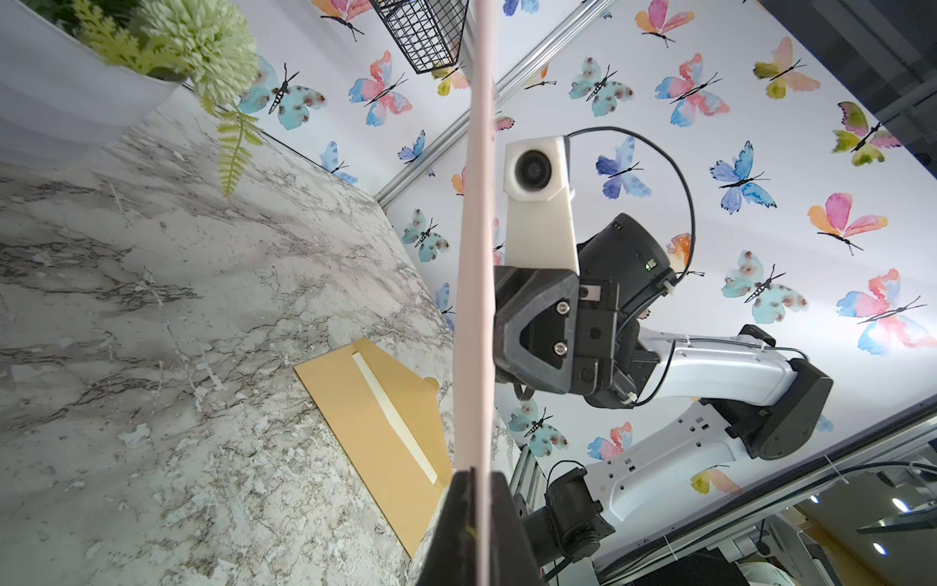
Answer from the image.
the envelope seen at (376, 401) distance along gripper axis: 25.7 centimeters.
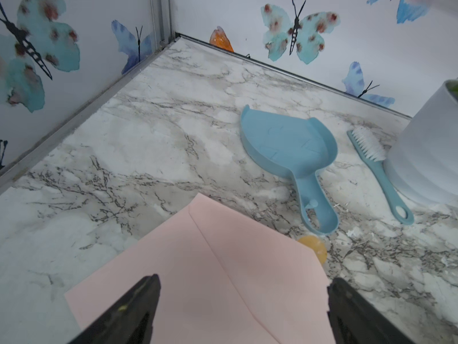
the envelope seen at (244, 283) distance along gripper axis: 4.9 centimeters.
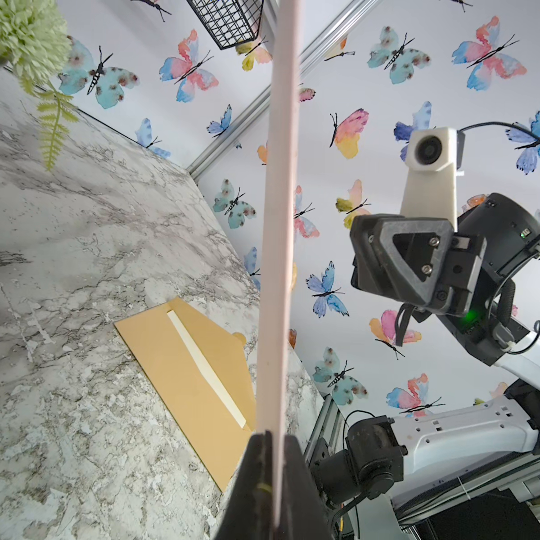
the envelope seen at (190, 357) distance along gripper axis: 26.7 centimeters.
